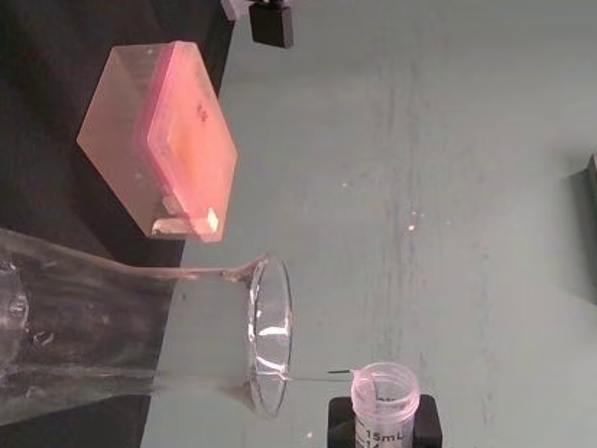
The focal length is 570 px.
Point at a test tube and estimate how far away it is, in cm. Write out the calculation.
Pixel: (380, 435)
Endpoints: (356, 445), (411, 445)
Apparent span = 411 − 356 = 55 px
Real span ≈ 1.4 cm
Distance = focal length × real span / apparent span = 570 × 1.4 / 55 = 14.5 cm
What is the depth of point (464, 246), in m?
0.857
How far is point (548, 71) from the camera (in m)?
1.022
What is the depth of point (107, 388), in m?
0.147
